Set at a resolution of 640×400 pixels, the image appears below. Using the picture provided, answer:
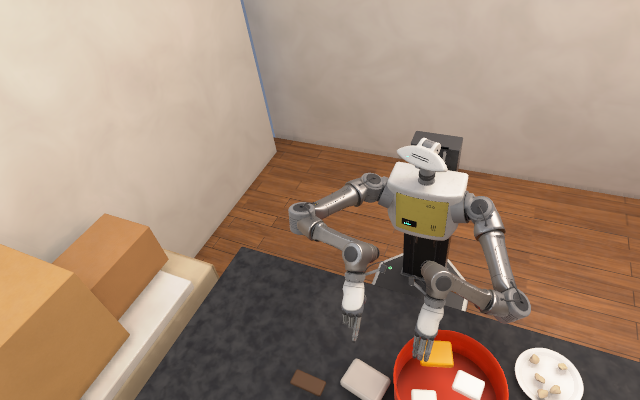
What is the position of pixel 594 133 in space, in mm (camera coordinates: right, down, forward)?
(1837, -445, 2736)

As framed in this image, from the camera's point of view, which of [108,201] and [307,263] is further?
[307,263]

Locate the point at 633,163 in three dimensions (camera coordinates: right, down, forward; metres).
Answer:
(2.122, -0.247, 2.766)

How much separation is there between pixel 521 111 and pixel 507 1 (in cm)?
75.6

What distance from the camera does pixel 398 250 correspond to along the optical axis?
285.2cm

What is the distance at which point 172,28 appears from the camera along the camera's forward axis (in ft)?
7.860

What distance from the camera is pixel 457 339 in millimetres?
1501

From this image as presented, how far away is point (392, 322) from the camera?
5.556ft

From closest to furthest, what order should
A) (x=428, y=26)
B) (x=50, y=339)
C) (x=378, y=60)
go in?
(x=50, y=339) < (x=428, y=26) < (x=378, y=60)

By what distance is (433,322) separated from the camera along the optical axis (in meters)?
1.269

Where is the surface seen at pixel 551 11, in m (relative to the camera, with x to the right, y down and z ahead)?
(1.338, -1.089, 2.362)

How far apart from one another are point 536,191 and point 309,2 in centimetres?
218.7

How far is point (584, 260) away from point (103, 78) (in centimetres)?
301.1

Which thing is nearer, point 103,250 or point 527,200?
point 103,250

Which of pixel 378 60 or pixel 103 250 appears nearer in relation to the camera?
pixel 103 250

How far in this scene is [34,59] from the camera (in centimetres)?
174.3

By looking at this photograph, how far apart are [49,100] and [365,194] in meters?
1.472

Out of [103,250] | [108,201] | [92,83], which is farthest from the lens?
[108,201]

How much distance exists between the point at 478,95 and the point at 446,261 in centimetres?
132.3

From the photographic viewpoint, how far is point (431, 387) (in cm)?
148.7

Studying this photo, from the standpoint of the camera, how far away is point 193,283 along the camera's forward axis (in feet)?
6.836

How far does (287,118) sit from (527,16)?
2.069 metres

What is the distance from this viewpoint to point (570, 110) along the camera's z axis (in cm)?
269.7
